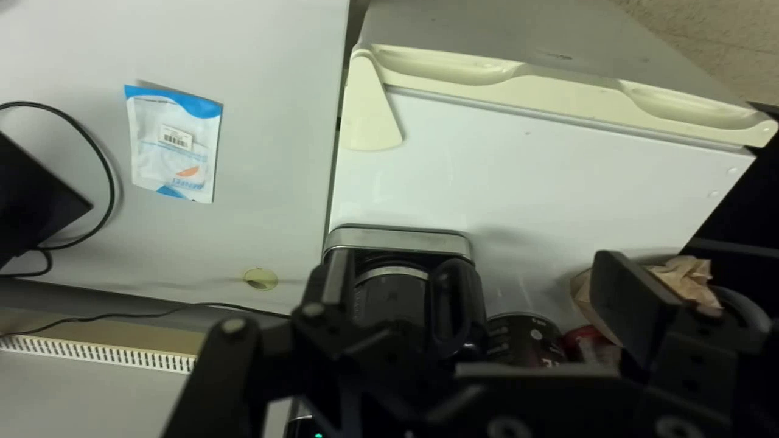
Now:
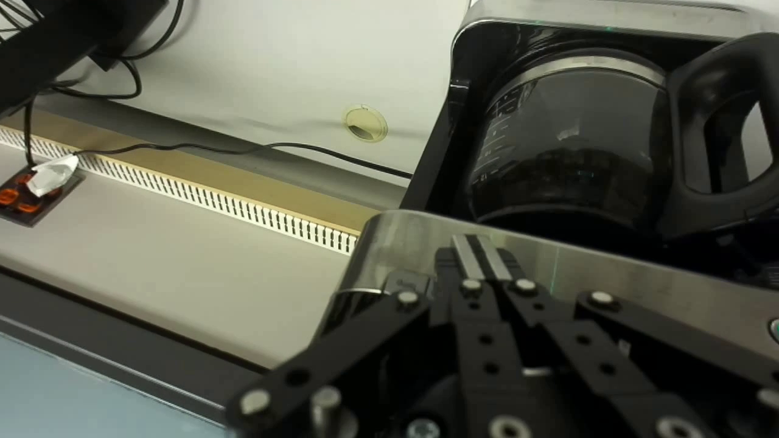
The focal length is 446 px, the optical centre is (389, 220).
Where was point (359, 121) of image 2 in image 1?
[256, 277]
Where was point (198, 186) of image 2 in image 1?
[119, 348]
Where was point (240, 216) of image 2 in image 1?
[157, 367]
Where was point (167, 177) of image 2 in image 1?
[87, 345]
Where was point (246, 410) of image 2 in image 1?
on the gripper
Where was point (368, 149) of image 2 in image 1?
[263, 296]
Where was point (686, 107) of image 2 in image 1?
[437, 292]
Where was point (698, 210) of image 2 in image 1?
[438, 349]
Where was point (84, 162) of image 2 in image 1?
[3, 343]
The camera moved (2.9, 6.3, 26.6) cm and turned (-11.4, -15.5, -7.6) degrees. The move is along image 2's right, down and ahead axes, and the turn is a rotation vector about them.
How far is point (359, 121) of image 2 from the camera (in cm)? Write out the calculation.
In image 1: (256, 277)
Lens distortion: small
Without the rotation = (256, 277) rotated by (11.4, 15.5, 7.6) degrees = (380, 178)
Parallax in y = 178 - 121 = 57 px
Pixels from centre = 178 - 220 = -42 px
Depth = (focal length * move down - pixels from centre * move ahead) / parallax = (446 * 6.3 - (-42) * 26.6) / 57 = (2809.8 - (-1117.2)) / 57 = 3927 / 57 = 68.9 cm
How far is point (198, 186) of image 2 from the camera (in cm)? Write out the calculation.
In image 1: (119, 348)
Lens distortion: small
Without the rotation = (119, 348) rotated by (11.4, 15.5, 7.6) degrees = (262, 223)
Parallax in x = 262 - 198 = 64 px
Pixels from centre = 262 - 389 = -127 px
Depth = (focal length * move right - pixels from centre * move ahead) / parallax = (446 * 2.9 - (-127) * 26.6) / 64 = (1293.4 - (-3378.2)) / 64 = 4671.6 / 64 = 73.0 cm
